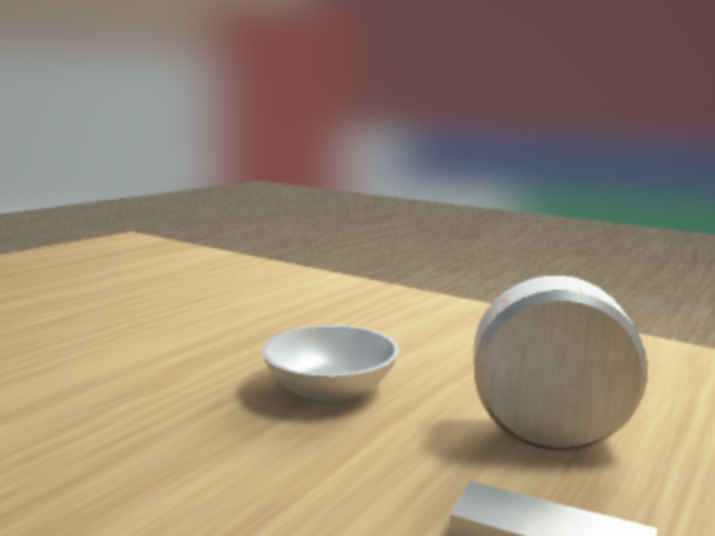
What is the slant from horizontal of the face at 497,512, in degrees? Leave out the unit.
0
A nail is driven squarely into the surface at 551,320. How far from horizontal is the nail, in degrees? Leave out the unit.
0
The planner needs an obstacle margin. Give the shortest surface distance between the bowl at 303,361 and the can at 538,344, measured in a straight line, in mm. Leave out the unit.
48
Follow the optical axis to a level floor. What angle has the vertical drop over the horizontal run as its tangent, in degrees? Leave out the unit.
15
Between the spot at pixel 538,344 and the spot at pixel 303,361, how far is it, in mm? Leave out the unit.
163
